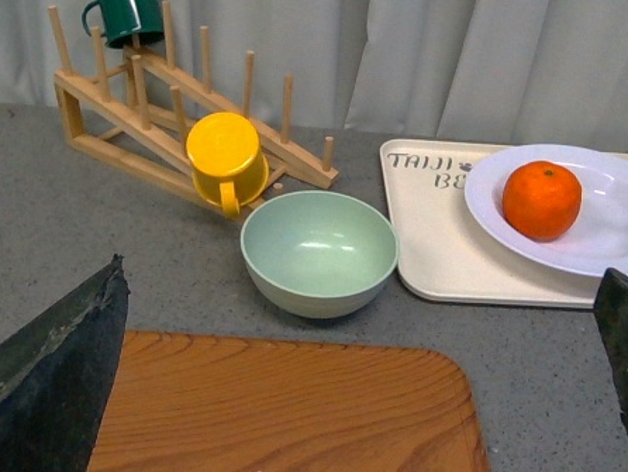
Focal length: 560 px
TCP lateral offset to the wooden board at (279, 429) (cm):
left: 3
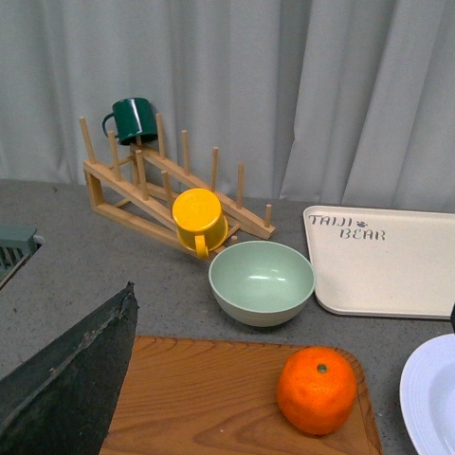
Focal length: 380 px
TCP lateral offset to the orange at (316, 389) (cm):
right: 4
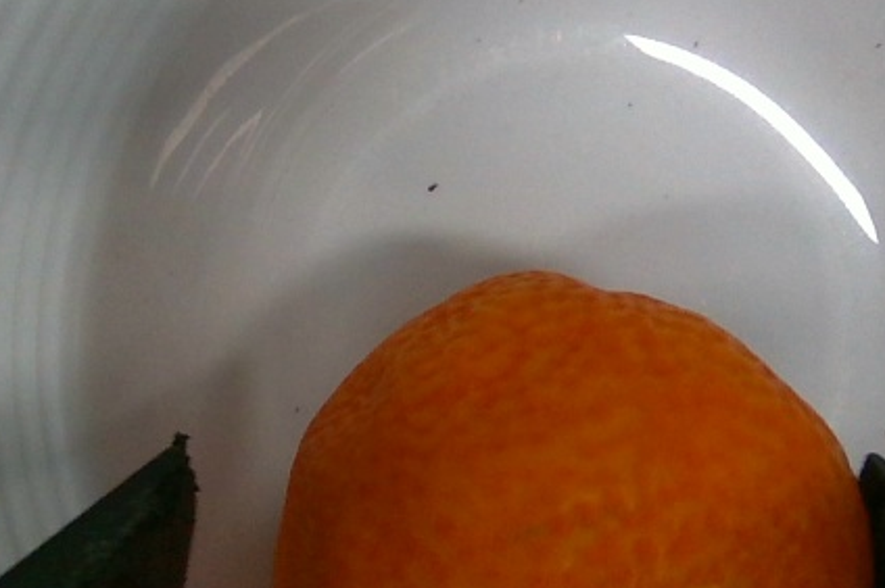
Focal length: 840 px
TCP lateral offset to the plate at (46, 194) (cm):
left: 6
